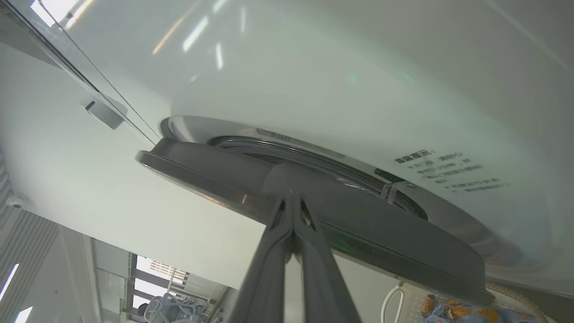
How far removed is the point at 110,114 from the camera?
0.986 ft
